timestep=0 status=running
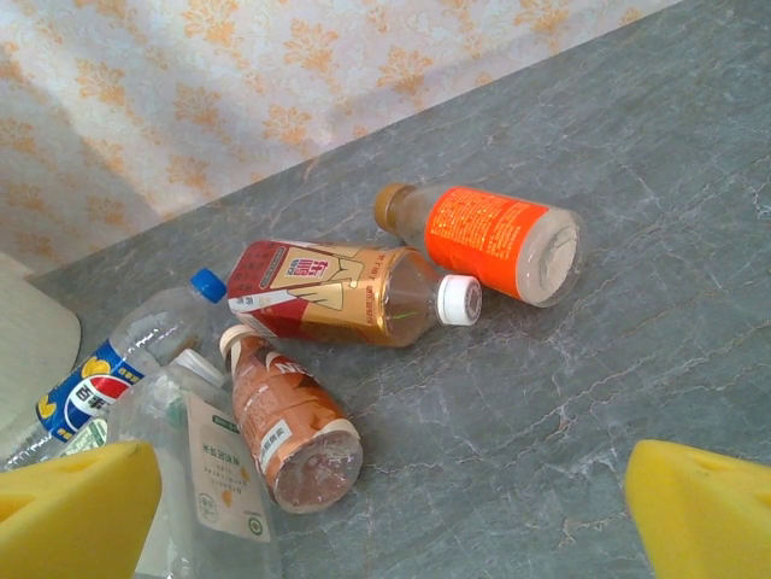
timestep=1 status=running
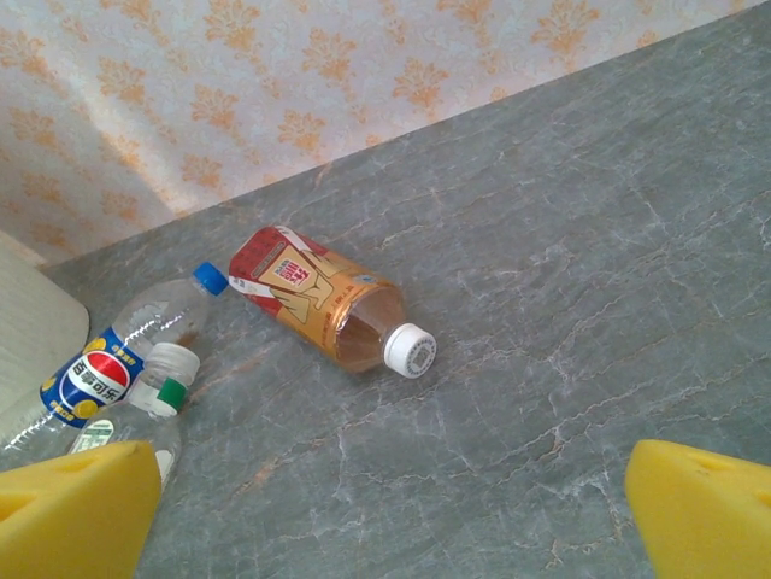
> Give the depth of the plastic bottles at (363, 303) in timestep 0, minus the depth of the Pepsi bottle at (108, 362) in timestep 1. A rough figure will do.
-10 cm.
